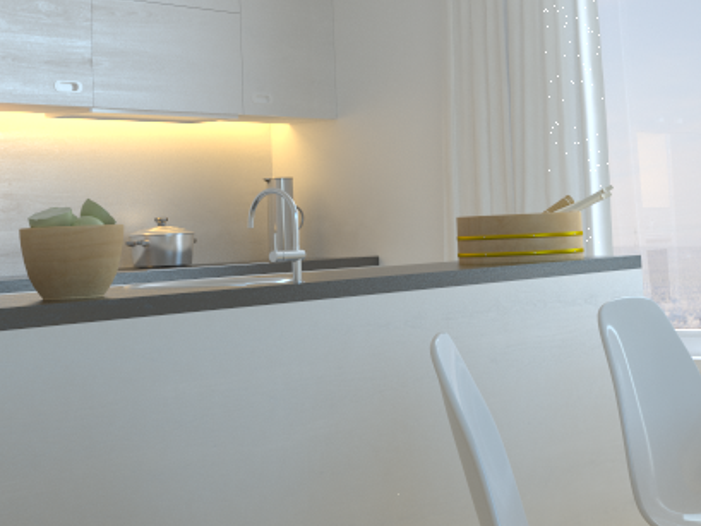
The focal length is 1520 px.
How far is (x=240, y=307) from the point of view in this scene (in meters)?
3.22

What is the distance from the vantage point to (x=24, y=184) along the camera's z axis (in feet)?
19.0

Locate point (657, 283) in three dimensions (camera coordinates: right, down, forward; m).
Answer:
(1.17, 0.08, 5.80)

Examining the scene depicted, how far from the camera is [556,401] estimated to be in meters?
4.18

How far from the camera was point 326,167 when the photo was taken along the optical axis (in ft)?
21.9

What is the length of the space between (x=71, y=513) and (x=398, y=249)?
3.70 meters

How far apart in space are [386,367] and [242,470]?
0.52 m

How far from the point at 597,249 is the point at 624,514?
4.99 ft

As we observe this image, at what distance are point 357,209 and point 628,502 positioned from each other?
7.95ft

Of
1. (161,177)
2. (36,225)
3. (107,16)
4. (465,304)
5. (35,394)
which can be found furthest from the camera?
(161,177)

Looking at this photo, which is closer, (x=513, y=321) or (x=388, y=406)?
(x=388, y=406)

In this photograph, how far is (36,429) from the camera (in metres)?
2.80

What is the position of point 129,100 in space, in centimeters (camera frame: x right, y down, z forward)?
(-83, -61, 568)

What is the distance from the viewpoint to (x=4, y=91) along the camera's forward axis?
5232 millimetres

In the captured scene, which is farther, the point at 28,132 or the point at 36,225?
the point at 28,132

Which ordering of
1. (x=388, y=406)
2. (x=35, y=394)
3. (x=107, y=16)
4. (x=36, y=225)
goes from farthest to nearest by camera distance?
1. (x=107, y=16)
2. (x=388, y=406)
3. (x=36, y=225)
4. (x=35, y=394)

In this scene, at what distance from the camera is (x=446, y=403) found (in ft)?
7.14

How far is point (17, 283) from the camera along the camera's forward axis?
5030mm

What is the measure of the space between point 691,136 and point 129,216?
7.42ft

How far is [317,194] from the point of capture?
672 centimetres

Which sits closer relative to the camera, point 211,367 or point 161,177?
point 211,367

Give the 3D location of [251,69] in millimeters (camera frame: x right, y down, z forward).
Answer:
(-409, -794, 6206)

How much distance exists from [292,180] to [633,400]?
12.3 feet
